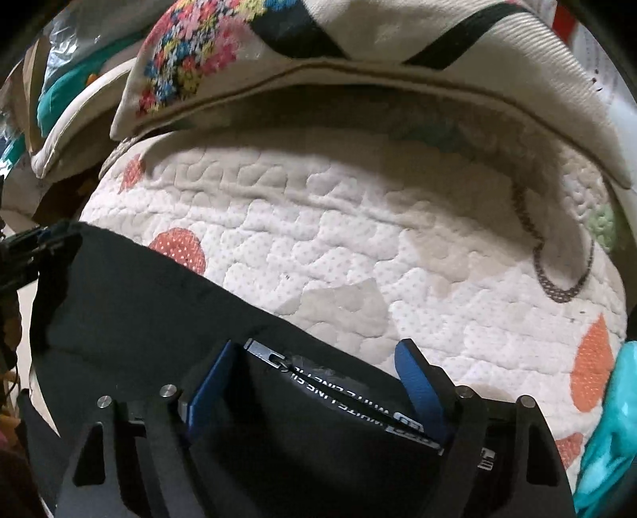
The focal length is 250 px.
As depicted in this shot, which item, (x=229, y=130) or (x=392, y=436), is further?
(x=229, y=130)

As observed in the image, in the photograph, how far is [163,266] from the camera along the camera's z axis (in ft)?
0.439

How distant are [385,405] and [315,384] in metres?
0.032

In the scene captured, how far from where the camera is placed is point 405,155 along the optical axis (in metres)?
0.139

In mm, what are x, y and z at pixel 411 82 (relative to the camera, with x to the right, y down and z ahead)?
(47, -92, 84)

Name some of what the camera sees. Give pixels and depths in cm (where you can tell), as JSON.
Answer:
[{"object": "pillow", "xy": [239, 51]}, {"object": "pants", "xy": [139, 299], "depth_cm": 12.3}, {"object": "quilt", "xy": [358, 239], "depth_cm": 13.8}]

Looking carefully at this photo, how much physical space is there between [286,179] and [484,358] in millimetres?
161

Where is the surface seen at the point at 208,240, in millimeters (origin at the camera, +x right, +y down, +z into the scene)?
(-68, -22, 145)

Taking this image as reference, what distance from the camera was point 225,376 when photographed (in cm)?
9.5

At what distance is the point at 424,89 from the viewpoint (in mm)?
86

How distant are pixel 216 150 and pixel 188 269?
0.089 meters

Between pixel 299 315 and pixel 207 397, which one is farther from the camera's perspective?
pixel 299 315

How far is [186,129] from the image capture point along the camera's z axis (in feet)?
0.538

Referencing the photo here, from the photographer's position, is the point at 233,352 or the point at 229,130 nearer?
the point at 233,352

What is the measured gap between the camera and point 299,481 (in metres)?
0.082

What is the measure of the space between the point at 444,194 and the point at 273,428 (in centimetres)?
16.3

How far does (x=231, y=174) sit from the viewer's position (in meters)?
0.150

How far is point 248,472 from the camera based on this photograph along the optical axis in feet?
0.273
